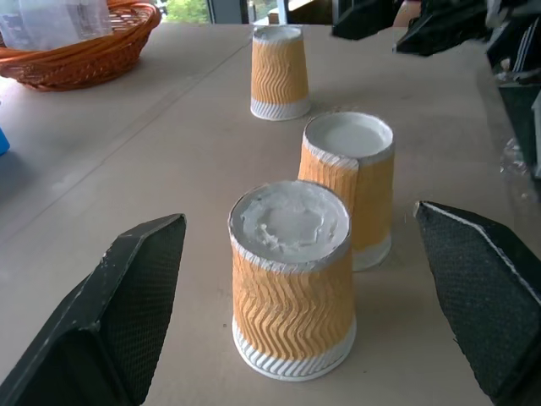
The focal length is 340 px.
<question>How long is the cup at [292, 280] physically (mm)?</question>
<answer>103 millimeters, roughly.</answer>
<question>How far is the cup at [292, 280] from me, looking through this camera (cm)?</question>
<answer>The depth is 13.8 centimeters.</answer>
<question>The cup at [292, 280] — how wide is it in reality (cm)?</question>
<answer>5.7 centimeters</answer>
